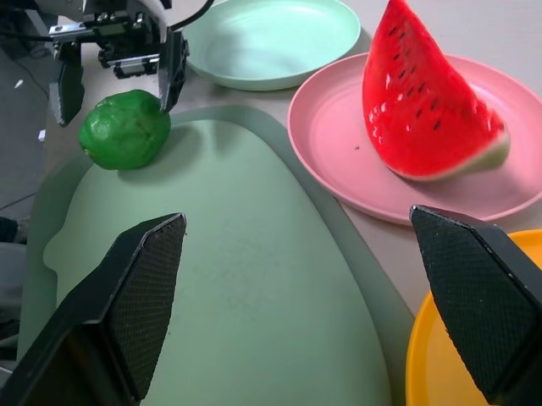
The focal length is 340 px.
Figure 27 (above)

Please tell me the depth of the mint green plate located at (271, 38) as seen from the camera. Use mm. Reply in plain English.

The mint green plate located at (271, 38) sits about 382 mm away.

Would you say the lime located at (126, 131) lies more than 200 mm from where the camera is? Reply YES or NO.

YES

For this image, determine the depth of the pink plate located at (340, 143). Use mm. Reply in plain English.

The depth is 268 mm.

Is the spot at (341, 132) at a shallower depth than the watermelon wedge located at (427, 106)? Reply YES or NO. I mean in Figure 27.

NO

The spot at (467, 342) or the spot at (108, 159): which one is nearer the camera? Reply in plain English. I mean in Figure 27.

The spot at (467, 342), by the look of it.

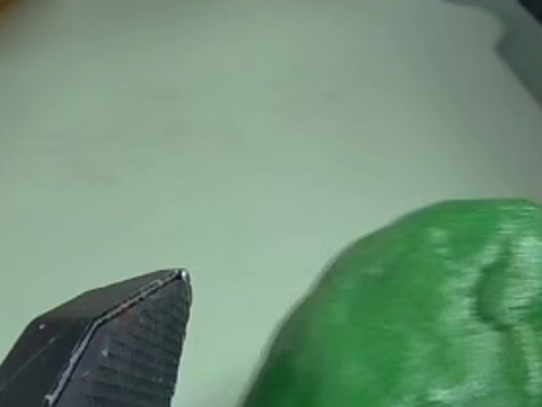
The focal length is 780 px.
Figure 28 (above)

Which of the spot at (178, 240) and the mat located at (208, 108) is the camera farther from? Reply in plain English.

The mat located at (208, 108), by depth.

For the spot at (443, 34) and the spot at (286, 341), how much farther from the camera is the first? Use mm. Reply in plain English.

I'd say 151 mm.

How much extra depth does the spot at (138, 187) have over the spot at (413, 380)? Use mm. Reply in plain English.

Just about 116 mm.

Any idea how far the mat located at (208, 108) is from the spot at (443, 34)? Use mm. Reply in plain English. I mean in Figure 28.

That's roughly 84 mm.

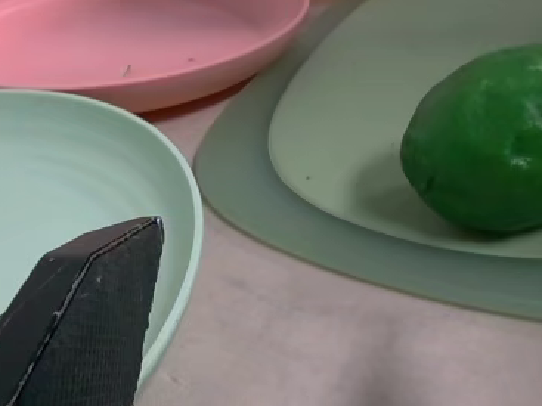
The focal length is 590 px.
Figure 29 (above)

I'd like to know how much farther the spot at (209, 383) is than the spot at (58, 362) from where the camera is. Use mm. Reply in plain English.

Around 81 mm deeper.

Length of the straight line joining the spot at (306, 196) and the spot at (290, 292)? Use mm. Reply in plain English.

Approximately 40 mm.

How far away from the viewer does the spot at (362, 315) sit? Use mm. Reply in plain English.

Depth: 160 mm.

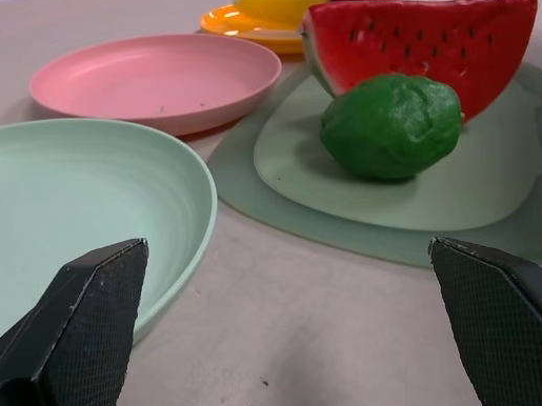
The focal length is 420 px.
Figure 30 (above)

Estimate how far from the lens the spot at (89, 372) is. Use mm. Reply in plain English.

67 mm.

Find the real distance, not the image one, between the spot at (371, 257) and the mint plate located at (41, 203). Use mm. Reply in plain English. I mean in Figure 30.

My estimate is 169 mm.

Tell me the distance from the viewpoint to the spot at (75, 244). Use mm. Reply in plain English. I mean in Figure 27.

Estimated at 234 mm.

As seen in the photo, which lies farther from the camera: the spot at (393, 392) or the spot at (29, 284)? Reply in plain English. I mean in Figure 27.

It's the spot at (29, 284).

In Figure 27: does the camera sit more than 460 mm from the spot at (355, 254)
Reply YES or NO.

NO

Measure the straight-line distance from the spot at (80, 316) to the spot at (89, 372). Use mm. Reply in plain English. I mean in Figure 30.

Roughly 10 mm.

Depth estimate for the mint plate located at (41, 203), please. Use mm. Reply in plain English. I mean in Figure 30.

The mint plate located at (41, 203) sits about 213 mm away.

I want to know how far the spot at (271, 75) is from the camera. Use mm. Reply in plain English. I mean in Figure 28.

The depth is 242 mm.

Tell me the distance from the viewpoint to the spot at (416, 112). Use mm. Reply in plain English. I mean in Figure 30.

Somewhere near 207 mm.

